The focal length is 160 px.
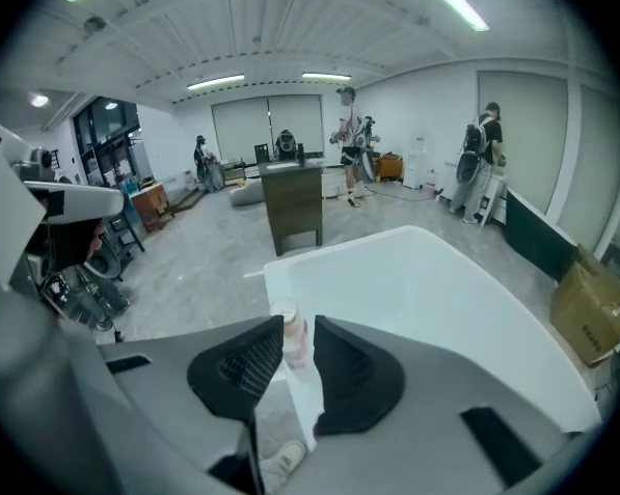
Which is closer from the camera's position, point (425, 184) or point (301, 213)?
point (301, 213)

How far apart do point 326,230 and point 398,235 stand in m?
1.177

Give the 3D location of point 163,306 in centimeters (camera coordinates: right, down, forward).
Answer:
(-127.8, 54.1, 102.6)

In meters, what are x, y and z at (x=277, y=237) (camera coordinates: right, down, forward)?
(-0.287, -0.092, 1.378)

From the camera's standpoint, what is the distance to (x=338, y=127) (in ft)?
14.859

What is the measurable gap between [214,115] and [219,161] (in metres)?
1.556

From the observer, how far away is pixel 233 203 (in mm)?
2654

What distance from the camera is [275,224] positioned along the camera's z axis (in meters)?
1.302

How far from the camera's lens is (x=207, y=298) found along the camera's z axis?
1126 millimetres

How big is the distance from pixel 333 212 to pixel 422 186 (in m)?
2.587

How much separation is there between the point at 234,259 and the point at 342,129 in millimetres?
2202

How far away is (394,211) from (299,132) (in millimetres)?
4313

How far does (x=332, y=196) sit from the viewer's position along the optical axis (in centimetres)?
269.7

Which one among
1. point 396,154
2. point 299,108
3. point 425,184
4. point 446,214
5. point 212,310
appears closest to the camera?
point 212,310

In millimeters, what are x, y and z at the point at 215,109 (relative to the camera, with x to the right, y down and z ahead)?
(-2807, -4142, 3267)

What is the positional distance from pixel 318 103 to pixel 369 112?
1.739m

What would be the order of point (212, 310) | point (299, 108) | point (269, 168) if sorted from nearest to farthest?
1. point (212, 310)
2. point (269, 168)
3. point (299, 108)

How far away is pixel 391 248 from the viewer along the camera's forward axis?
0.670 m

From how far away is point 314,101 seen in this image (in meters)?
3.974

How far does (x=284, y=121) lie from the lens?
416.2 cm

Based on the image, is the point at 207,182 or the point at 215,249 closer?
the point at 215,249

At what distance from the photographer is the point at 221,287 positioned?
1.214 m

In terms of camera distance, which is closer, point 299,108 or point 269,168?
point 269,168
